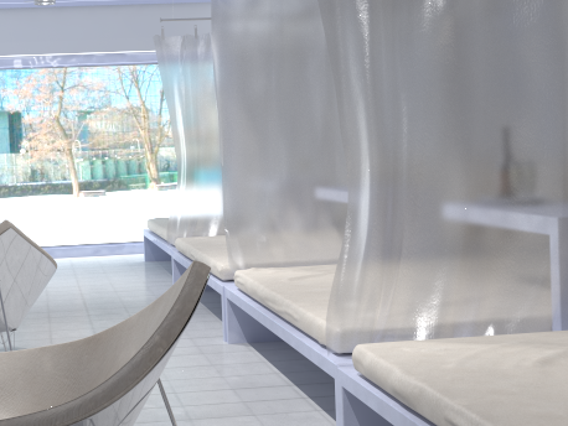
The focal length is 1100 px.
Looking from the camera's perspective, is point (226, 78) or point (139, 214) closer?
point (226, 78)

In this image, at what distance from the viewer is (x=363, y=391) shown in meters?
3.39

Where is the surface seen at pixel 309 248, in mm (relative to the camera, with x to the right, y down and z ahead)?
(132, 189, 5961)

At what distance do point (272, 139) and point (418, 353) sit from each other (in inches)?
105

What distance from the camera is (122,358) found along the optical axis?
2946 mm

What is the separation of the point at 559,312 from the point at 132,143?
907 centimetres

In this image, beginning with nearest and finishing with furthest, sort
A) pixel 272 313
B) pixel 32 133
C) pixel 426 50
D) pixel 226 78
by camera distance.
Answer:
pixel 426 50
pixel 272 313
pixel 226 78
pixel 32 133

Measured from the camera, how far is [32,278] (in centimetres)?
501

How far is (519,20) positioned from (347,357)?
1.27 m

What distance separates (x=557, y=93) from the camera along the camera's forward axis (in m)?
3.76

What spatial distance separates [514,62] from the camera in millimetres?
3771

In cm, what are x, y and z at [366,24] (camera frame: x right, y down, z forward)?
(26, -61, 361)

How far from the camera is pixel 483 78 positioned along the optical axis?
3740 millimetres

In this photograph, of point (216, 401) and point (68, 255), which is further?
point (68, 255)

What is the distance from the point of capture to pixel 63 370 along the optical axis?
307cm

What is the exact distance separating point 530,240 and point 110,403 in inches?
74.6

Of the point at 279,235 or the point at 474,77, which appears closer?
the point at 474,77

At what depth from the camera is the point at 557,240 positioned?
12.4ft

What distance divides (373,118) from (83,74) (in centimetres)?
909

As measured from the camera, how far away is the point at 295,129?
231 inches

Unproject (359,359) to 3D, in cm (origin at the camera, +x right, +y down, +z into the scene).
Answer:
(23, 45, 346)

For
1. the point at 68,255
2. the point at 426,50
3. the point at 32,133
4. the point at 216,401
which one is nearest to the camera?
the point at 426,50

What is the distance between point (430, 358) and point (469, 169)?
2.48ft
